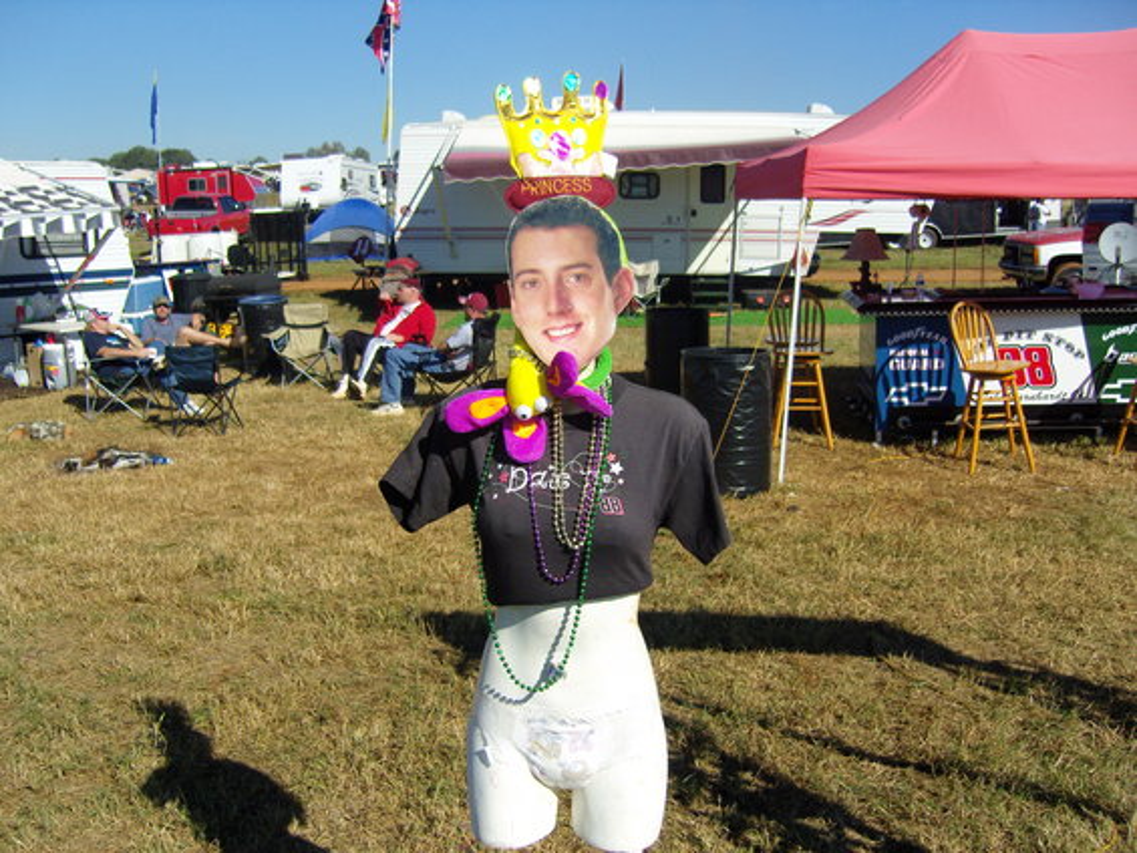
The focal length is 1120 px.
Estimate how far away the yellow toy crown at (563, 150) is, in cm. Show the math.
Opposite edges: (570, 71), (570, 196)
Real size ≈ 19.3 cm
Size in pixels = 196 − 71 = 125 px
Distance = focal length × real size ÷ size in pixels = 1120 × 19.3 ÷ 125 = 172.9 cm
